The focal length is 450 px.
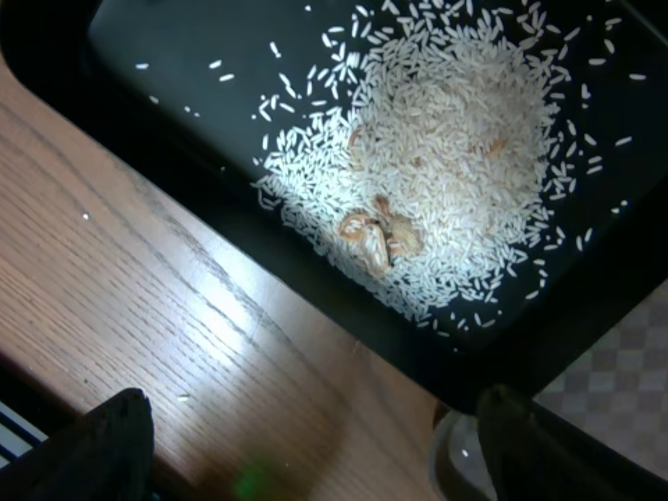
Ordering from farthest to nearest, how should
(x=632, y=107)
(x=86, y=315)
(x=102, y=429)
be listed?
1. (x=86, y=315)
2. (x=632, y=107)
3. (x=102, y=429)

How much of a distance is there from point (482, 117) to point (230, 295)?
0.501ft

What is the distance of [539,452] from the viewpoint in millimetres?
74

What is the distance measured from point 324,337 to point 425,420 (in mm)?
76

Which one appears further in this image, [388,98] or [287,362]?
[287,362]

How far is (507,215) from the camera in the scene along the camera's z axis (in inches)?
8.60

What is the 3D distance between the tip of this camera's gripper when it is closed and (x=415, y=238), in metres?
0.141

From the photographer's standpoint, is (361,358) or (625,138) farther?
(361,358)

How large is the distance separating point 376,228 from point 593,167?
0.103 meters

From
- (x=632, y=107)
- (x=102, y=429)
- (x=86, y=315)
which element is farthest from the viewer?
(x=86, y=315)

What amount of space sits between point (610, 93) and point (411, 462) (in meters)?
0.217

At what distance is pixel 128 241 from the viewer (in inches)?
9.23

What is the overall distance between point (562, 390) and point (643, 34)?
17.3cm

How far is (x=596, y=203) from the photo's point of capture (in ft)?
0.711

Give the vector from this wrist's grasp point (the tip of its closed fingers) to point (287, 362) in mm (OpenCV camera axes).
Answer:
(-21, 29, 157)

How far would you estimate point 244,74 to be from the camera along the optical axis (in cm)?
20.5

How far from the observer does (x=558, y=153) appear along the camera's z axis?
0.691 ft

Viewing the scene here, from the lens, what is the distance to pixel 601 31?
7.71 inches

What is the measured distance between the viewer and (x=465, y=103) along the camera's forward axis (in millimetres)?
204

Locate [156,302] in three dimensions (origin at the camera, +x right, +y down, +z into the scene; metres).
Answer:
(-0.098, 0.029, 0.244)

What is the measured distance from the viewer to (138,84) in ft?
0.683

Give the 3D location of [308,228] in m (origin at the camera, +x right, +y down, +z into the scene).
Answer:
(-0.013, -0.011, 0.225)

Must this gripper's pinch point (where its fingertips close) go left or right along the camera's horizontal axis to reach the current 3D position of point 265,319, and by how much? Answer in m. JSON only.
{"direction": "left", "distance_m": 0.032}

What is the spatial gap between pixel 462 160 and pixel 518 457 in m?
0.153

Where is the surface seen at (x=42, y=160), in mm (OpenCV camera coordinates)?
(-150, -46, 223)

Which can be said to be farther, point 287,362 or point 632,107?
point 287,362

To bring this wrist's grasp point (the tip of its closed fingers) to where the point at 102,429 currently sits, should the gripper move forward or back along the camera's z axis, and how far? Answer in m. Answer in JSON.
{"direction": "back", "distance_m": 0.022}
